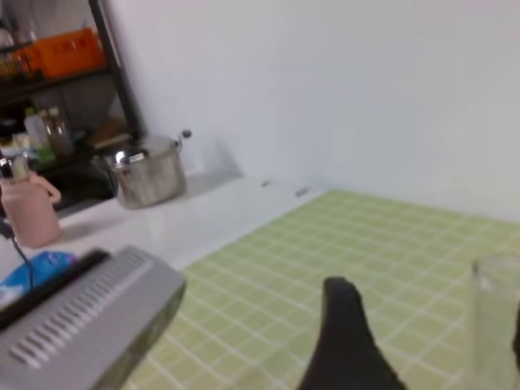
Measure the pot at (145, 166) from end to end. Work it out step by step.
True size ≈ 18.8 cm
Edge pixels: (110, 181), (180, 162)
Apparent size = √((180 - 110)² + (181 - 162)²) = 73 px
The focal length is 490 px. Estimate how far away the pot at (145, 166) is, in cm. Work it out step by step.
Distance = focal length · true size / apparent size = 490 · 18.8 / 73 = 126.2 cm
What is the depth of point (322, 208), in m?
0.987
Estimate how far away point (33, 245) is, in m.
1.170
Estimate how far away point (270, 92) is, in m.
1.134
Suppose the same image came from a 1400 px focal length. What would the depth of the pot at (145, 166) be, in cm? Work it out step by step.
Distance = focal length · true size / apparent size = 1400 · 18.8 / 73 = 360.5 cm
